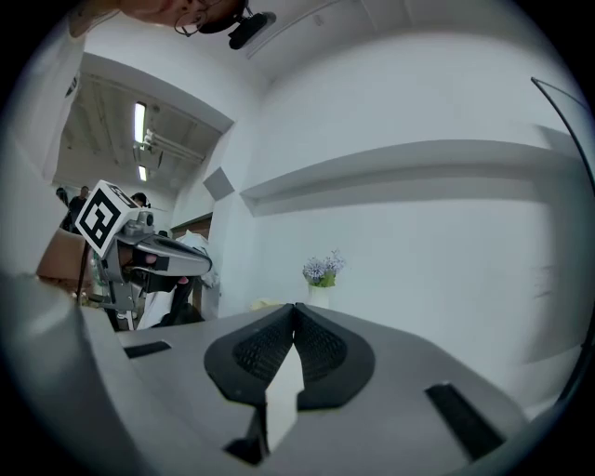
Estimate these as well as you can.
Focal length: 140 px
Question: Find the real distance, not the image one, between the spot at (198, 137) and the spot at (334, 156). Answer in a sentence.
Answer: My estimate is 3112 mm.

Question: Find the real distance, not the image one, between the spot at (383, 266) and the spot at (211, 301). Answer in a sentence.
Answer: My estimate is 1099 mm.

Question: Find the real distance, not the image one, between the spot at (309, 344) and the spot at (191, 147). Answer in a sentence.
Answer: My estimate is 3791 mm.

Question: Estimate the distance from the camera to the spot at (191, 147). Tell me briefly.
Answer: Around 2316 mm.

Question: Estimate depth: the spot at (383, 266). Tell me briefly.
Answer: 500 mm.

